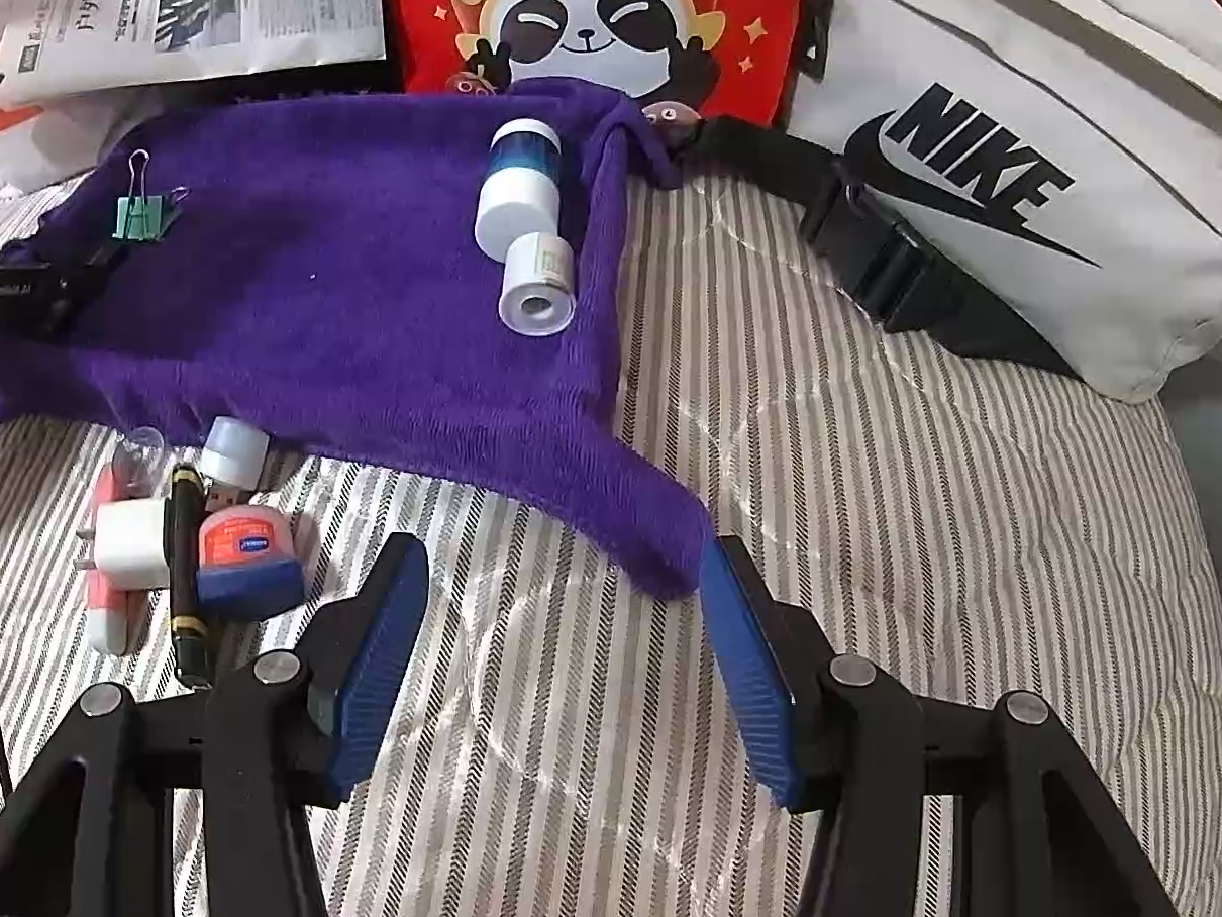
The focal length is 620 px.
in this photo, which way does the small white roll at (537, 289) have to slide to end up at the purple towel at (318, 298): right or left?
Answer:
Left.
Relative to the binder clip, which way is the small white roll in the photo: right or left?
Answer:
Right.
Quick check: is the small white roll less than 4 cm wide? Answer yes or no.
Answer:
Yes.
